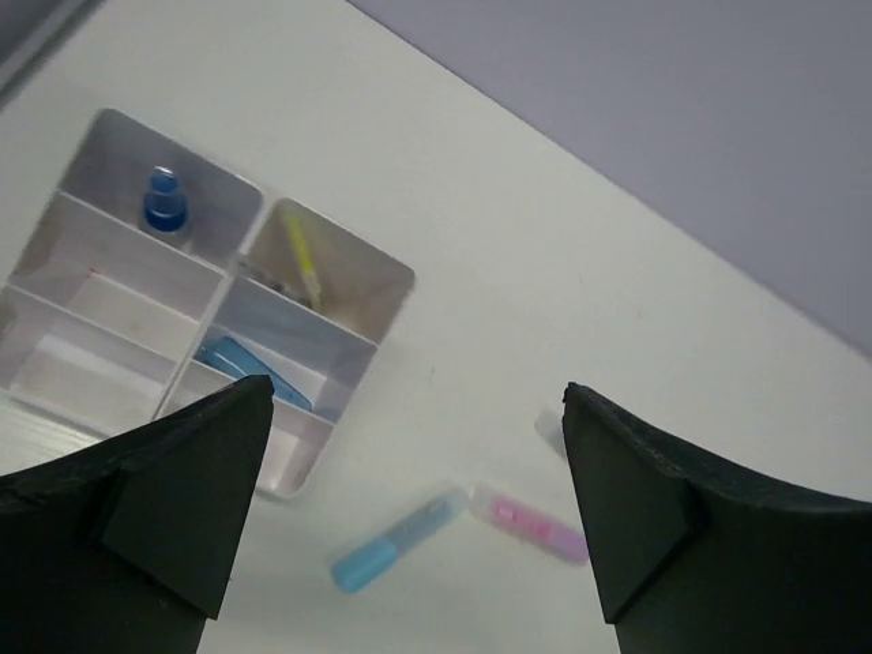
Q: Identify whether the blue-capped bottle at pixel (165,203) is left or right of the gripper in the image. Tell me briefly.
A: My answer: left.
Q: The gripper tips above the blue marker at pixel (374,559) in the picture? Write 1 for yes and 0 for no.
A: 1.
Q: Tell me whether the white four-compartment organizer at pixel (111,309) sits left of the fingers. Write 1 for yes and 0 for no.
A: 1
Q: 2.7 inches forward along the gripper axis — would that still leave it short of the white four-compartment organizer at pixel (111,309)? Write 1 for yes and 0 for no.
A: 1
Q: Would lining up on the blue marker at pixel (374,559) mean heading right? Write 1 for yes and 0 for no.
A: 0
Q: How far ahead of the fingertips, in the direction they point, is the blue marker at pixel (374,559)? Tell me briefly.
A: 1.4 inches in the pointing direction.
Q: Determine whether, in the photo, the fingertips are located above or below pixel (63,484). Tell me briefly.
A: The fingertips appear above pixel (63,484) in the photo.
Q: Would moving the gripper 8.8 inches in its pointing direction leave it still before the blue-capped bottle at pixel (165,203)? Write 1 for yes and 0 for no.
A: 0
